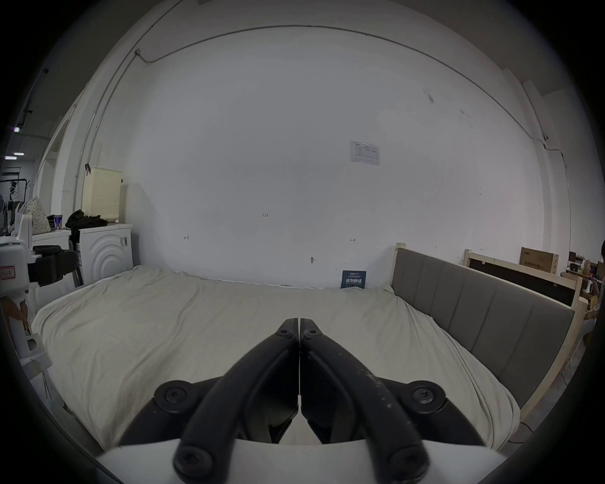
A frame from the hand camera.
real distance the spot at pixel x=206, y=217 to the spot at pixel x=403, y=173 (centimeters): 151.0
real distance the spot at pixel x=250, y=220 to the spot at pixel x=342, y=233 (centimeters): 63.8
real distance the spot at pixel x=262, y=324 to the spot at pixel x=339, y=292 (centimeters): 57.8
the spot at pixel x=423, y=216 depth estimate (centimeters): 118.5
